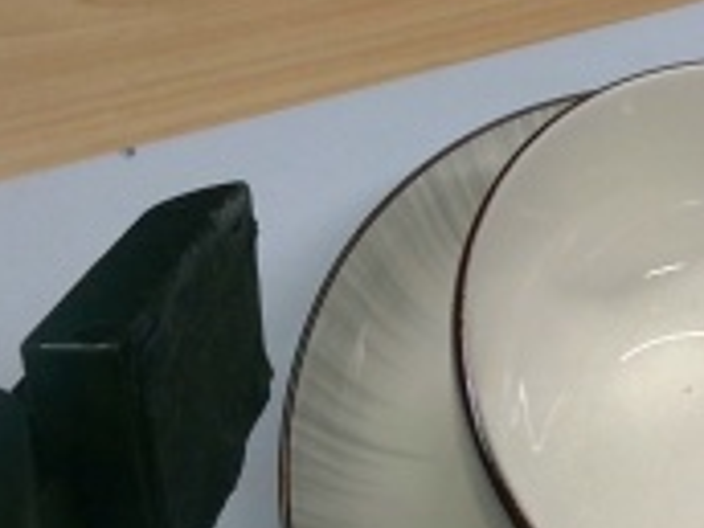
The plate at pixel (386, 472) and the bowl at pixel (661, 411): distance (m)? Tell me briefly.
Best guess: 0.065 m.
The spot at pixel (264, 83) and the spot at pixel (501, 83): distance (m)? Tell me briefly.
Best guess: 0.075 m.
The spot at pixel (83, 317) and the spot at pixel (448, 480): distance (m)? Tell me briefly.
Best guess: 0.120 m.
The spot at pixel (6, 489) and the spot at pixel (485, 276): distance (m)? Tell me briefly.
Best guess: 0.092 m.
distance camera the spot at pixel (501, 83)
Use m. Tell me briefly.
It's about 0.254 m away.
